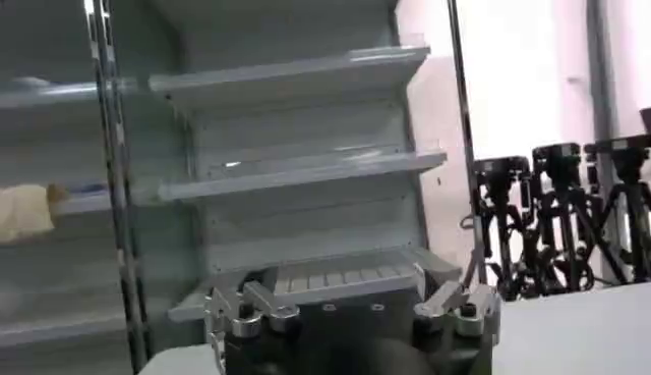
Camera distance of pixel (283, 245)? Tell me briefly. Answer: Estimated at 1.37 metres.
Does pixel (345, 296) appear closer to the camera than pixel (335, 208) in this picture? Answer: yes
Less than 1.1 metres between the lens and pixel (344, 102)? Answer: no
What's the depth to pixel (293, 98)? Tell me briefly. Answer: 1.37 metres.
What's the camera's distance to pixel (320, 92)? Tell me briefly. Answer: That's 1.34 metres.
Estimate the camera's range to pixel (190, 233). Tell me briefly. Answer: Looks like 1.29 metres.
